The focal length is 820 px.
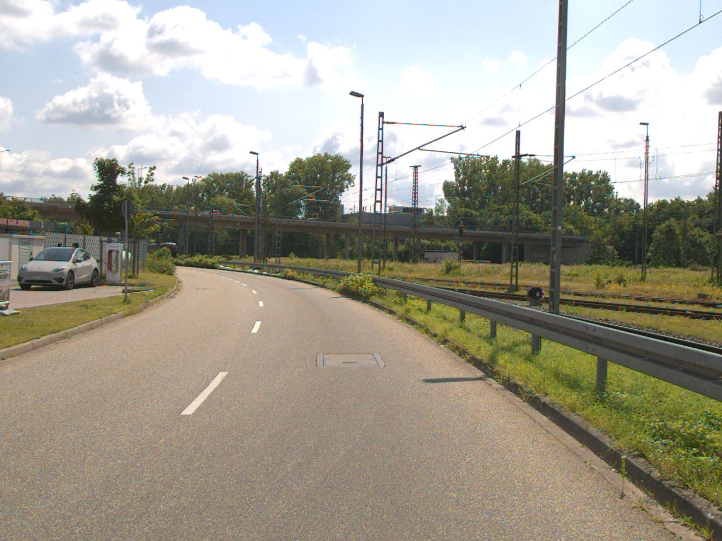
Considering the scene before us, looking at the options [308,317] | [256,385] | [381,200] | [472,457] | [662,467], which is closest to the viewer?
[662,467]

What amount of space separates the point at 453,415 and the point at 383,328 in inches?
398

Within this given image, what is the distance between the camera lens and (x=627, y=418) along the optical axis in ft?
21.8

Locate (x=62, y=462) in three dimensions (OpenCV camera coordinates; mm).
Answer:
(-2285, 1400, 6406)

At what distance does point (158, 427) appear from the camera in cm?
764

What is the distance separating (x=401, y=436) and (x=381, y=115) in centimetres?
2947

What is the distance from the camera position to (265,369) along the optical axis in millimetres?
11572

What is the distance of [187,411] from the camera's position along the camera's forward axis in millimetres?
8404

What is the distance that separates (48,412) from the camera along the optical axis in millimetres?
8364

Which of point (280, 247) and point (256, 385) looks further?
point (280, 247)

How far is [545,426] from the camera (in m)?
7.59

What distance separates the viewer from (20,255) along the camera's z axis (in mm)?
36075

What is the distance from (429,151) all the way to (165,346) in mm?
23331

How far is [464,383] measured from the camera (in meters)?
10.2

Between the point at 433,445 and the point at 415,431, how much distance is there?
521 millimetres

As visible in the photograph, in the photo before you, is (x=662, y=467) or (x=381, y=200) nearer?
(x=662, y=467)

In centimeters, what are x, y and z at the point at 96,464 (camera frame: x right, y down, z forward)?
(-198, 138, 625)

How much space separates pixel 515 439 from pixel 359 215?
39.2m

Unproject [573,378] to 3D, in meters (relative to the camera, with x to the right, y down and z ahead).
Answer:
(2.34, 1.13, 9.00)

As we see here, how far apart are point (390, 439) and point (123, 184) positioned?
36.0 m

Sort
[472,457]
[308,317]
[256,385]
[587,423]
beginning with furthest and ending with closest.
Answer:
[308,317] > [256,385] > [587,423] > [472,457]

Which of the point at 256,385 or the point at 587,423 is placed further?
the point at 256,385

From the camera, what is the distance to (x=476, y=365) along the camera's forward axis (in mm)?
11942
